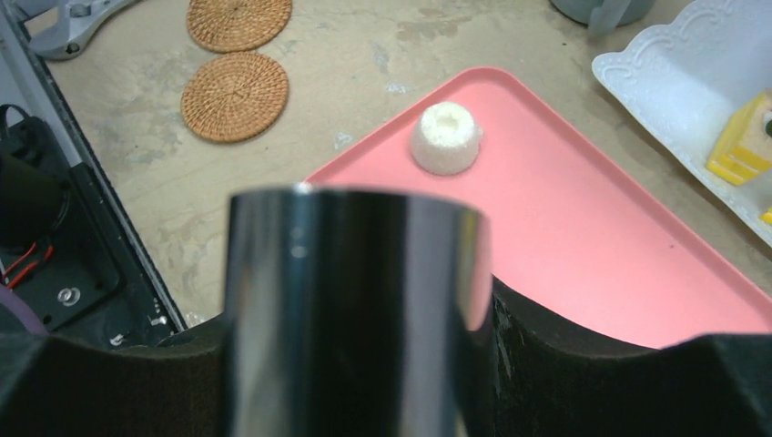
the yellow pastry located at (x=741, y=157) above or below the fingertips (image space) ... Above
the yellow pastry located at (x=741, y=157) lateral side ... Right
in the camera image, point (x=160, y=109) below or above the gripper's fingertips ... Above
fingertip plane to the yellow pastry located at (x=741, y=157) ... 127 mm
